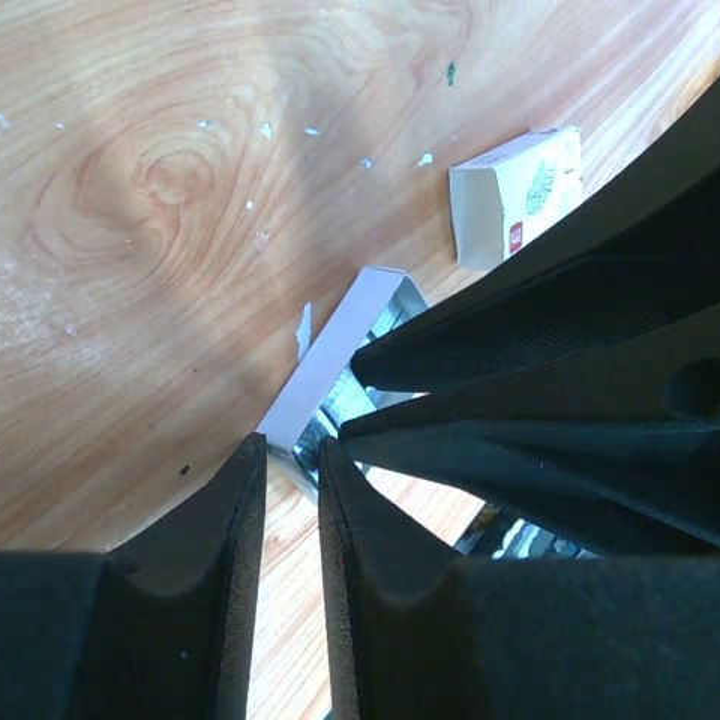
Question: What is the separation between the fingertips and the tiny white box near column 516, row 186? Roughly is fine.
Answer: Around 103 mm to the tiny white box.

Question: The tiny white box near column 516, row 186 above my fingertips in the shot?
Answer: Yes.

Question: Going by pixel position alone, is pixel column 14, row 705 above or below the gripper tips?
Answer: In the picture, pixel column 14, row 705 is below the gripper tips.

